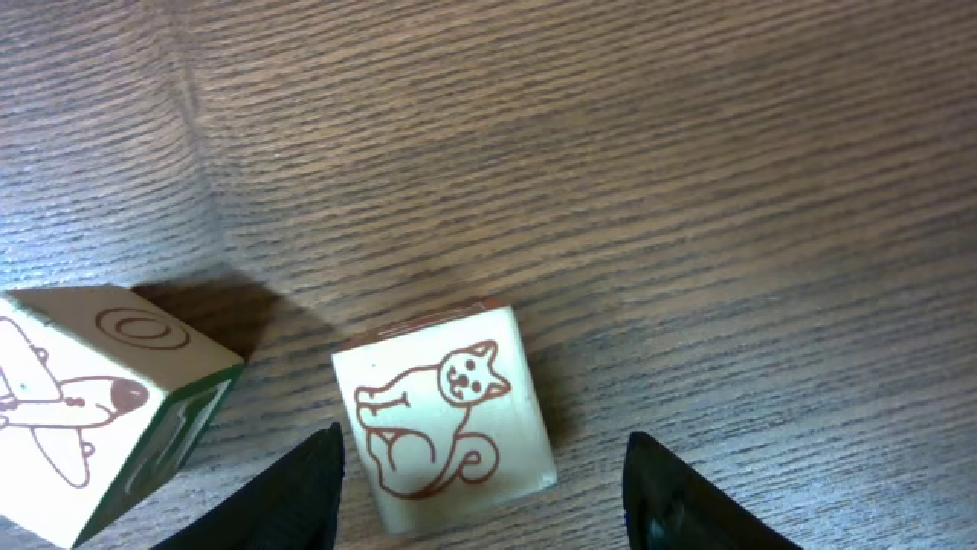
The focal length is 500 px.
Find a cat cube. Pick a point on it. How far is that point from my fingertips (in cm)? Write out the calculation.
Where the fingertips would meet: pixel (482, 455), depth ≈ 9.5 cm
Cat cube: pixel (432, 373), depth ≈ 7.6 cm
Forward = object depth − fingertip depth = 7.6 − 9.5 = -1.9 cm
Right of the fingertips ≈ -0.8 cm
Down from the fingertips ≈ -2.0 cm
Total distance = √(forward² + right² + down²) = √((-1.9)² + (-0.8)² + (-2.0)²) = 2.9 cm
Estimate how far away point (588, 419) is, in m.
0.111
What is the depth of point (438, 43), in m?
0.109
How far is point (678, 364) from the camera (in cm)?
11.3
